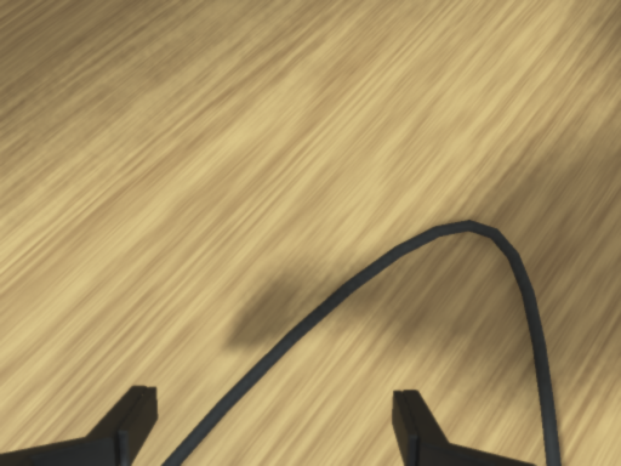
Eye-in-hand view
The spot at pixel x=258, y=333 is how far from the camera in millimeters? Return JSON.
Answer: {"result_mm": 161}
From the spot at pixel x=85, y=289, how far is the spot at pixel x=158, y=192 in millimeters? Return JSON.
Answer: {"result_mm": 42}
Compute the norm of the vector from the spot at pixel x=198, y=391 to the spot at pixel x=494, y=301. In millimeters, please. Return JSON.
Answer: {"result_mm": 105}
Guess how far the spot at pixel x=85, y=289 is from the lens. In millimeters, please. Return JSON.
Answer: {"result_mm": 161}
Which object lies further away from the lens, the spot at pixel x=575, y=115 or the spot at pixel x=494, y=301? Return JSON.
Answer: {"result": "spot at pixel x=575, y=115"}
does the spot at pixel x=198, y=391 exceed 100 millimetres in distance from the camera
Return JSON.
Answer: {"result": true}
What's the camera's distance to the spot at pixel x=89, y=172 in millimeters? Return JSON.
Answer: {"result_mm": 176}
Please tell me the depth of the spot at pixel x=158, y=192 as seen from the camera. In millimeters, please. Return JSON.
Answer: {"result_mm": 176}
